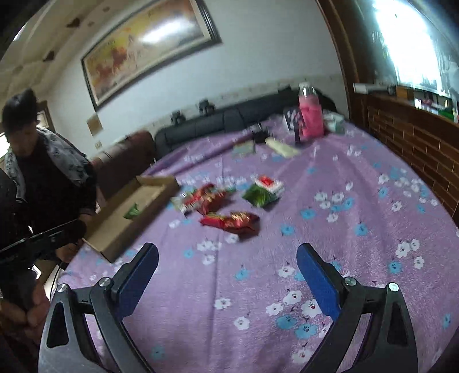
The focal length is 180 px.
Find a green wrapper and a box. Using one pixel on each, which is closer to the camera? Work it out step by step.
Green wrapper: at (255, 194), depth ≈ 32.6 cm
Box: at (149, 193), depth ≈ 52.8 cm
Comparison: 32.6 < 52.8
Closer: green wrapper
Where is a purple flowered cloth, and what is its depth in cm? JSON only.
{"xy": [223, 303], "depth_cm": 18.2}
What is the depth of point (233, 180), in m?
0.445
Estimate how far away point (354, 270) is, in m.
0.155
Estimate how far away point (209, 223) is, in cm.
32.2
